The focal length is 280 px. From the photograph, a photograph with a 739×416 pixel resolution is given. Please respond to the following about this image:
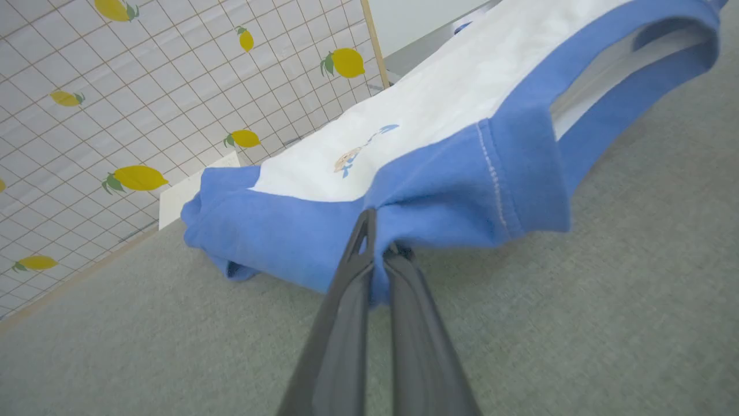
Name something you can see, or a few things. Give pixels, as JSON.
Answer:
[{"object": "garment", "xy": [450, 103]}]

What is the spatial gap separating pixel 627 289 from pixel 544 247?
3.9 centimetres

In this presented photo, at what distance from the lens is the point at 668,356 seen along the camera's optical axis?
108 mm

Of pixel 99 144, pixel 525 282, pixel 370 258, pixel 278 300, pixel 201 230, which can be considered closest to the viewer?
pixel 370 258

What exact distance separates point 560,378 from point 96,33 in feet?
2.551

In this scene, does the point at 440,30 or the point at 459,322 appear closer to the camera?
the point at 459,322

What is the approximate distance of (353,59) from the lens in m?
0.751

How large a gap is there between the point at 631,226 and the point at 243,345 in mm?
223

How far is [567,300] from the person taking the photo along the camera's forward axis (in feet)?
0.430

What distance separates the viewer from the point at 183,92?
1.993 ft

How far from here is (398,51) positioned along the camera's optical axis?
3.350ft

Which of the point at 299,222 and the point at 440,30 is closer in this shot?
the point at 299,222

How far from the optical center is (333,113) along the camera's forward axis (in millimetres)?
819

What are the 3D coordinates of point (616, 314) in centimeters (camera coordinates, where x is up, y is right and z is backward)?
(-5.3, 11.2, -12.2)

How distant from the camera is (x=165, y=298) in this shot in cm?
20.4

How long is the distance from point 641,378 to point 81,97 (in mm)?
836

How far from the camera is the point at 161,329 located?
0.186 meters

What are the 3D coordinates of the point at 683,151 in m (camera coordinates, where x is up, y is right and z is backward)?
(0.028, 0.190, -0.160)
